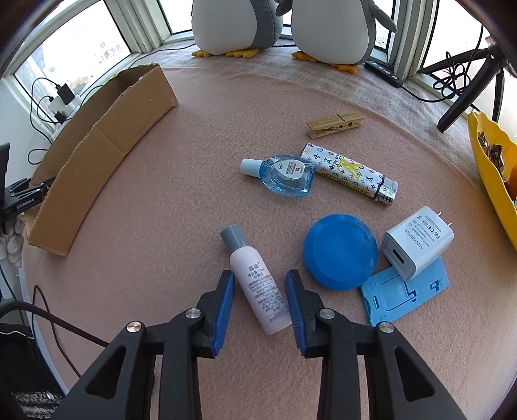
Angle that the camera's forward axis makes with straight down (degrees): 25°
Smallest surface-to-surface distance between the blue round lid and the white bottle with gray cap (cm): 2.2 cm
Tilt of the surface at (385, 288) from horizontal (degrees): 3°
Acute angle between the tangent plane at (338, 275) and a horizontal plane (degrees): 2°
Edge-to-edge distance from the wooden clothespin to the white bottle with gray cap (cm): 10.3 cm
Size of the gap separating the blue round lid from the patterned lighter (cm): 2.5 cm
